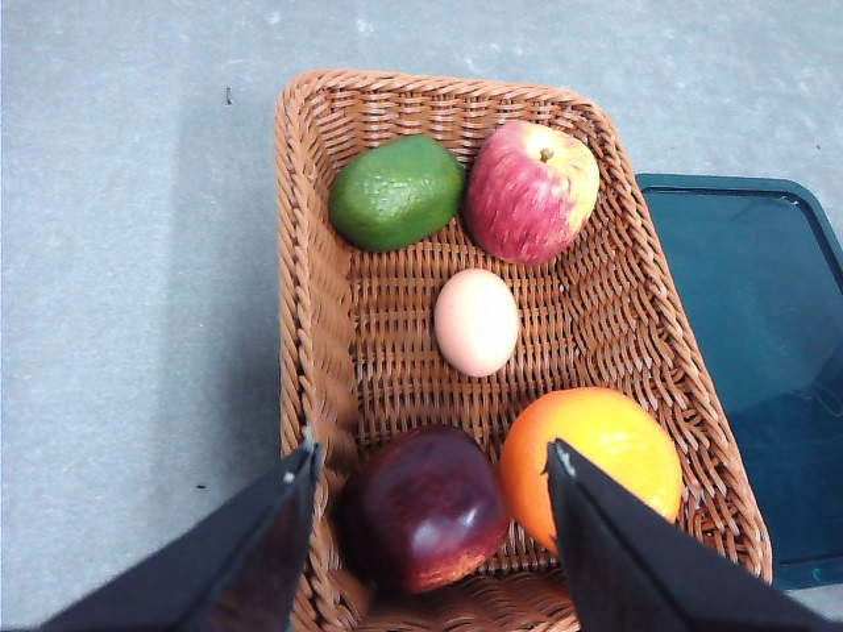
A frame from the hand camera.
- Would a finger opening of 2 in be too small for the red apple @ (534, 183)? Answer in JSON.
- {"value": true}
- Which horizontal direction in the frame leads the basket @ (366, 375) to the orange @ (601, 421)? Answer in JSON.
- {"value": "right"}
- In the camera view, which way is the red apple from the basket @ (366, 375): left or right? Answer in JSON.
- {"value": "right"}
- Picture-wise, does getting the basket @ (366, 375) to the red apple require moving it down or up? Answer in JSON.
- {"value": "up"}
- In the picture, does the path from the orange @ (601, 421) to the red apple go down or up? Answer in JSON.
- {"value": "up"}
